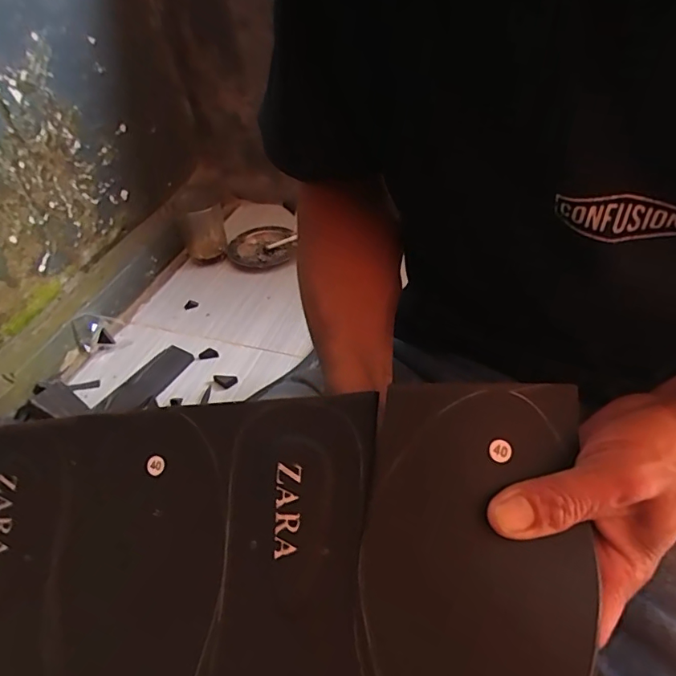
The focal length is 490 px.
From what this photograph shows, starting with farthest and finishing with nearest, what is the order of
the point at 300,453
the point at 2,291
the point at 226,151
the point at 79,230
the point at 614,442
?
the point at 226,151, the point at 79,230, the point at 2,291, the point at 300,453, the point at 614,442

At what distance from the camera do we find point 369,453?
0.796ft

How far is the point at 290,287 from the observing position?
0.73m

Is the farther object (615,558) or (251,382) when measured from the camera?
(251,382)

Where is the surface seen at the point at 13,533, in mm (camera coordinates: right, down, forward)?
(-185, 111, 281)

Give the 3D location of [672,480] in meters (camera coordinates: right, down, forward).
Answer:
(0.140, 0.060, 0.206)

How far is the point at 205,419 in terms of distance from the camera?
0.27 meters

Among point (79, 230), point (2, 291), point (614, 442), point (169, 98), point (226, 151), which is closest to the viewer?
point (614, 442)

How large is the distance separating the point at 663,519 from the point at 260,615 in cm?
18.5

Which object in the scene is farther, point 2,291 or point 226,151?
point 226,151

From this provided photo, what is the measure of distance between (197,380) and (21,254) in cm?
26.2

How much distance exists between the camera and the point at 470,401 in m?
0.23

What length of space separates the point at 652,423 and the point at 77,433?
294mm

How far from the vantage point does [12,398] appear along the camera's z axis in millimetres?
565

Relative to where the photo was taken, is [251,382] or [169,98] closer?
[251,382]

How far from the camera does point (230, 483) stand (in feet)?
0.84

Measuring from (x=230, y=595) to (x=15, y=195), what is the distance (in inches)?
21.89

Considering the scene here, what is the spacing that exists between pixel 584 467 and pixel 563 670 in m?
0.08

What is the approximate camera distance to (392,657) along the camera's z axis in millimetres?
211

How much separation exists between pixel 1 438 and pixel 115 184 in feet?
1.77

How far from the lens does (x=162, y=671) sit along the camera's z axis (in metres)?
0.24

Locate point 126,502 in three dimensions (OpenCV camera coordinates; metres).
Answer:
(-0.115, 0.090, 0.268)

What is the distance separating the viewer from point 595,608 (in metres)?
0.20
